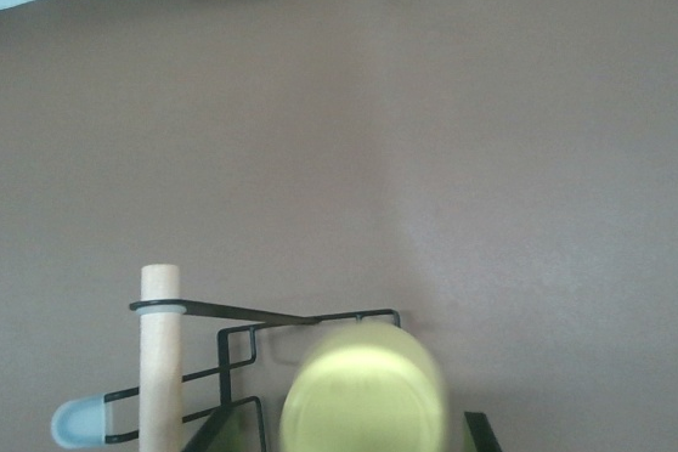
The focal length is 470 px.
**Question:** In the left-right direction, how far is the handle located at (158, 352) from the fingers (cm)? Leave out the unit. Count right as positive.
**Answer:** -6.7

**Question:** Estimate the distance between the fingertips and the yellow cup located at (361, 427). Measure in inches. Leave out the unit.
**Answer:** 0.2

